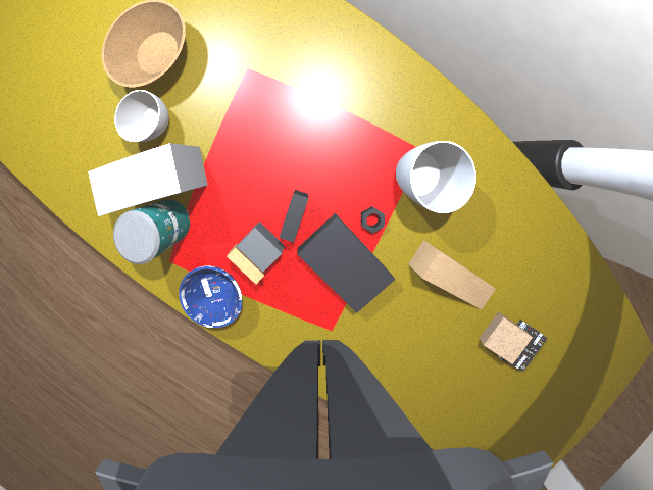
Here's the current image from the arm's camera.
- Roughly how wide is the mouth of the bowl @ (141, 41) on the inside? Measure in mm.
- 124 mm.
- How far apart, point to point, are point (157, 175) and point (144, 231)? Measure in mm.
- 67 mm.
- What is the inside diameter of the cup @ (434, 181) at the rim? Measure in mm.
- 83 mm.
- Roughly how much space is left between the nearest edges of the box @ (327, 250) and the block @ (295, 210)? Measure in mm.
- 18 mm.
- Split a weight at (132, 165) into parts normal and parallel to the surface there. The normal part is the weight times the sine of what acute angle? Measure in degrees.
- 90°.
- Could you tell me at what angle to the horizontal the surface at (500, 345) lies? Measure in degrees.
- 20°.
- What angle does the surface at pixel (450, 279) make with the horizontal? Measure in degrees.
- 21°.
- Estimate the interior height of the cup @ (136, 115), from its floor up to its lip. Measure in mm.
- 60 mm.
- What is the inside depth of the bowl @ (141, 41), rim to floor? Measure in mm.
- 55 mm.
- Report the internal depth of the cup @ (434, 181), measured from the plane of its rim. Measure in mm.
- 96 mm.
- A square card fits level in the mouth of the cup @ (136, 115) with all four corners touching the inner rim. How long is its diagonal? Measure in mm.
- 67 mm.
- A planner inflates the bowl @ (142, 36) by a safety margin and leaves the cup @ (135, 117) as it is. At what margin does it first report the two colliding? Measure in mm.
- 5 mm.
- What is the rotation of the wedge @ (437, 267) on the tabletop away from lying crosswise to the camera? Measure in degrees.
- 31°.
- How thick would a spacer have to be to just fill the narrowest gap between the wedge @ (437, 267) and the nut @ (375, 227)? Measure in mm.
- 71 mm.
